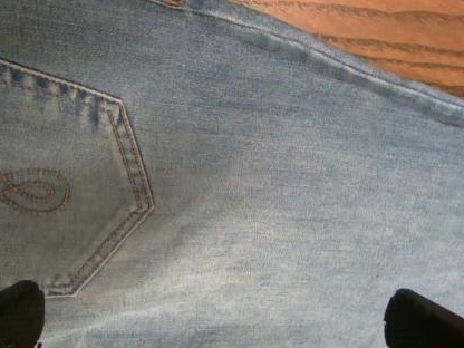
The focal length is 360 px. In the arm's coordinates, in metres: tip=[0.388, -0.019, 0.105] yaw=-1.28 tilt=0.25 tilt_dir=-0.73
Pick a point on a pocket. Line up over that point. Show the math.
Pocket: pixel (7, 195)
Where the gripper would land: (171, 170)
Offset right in the image ≈ -0.086 m
Offset up in the image ≈ -0.009 m
Image right, in the arm's axes = (cos(yaw), sin(yaw)) = (cos(-1.28), sin(-1.28)) = (0.287, -0.958)
Image up, in the arm's axes = (-sin(yaw), cos(yaw)) = (0.958, 0.287)
Move = offset right × image right + offset up × image up = -0.086 × (0.287, -0.958) + (-0.009) × (0.958, 0.287) = (-0.033, 0.080) m
Goal = tip + move = (0.388, -0.019) + (-0.033, 0.080) = (0.355, 0.061) m
Distance to move = √((-0.033)² + 0.080²) = 0.087 m
Already lined up (within 0.02 m)? 0.087 ≥ 0.02, so no
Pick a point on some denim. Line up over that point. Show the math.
Denim: pixel (133, 151)
Where the gripper would land: (171, 170)
Offset right in the image ≈ -0.020 m
Offset up in the image ≈ 0.012 m
Image right, in the arm's axes = (cos(yaw), sin(yaw)) = (cos(-1.28), sin(-1.28)) = (0.287, -0.958)
Image up, in the arm's axes = (-sin(yaw), cos(yaw)) = (0.958, 0.287)
Move = offset right × image right + offset up × image up = -0.020 × (0.287, -0.958) + 0.012 × (0.958, 0.287) = (0.006, 0.023) m
Goal = tip + move = (0.388, -0.019) + (0.006, 0.023) = (0.394, 0.004) m
Distance to move = √(0.006² + 0.023²) = 0.024 m
Already lined up (within 0.02 m)? 0.024 ≥ 0.02, so no
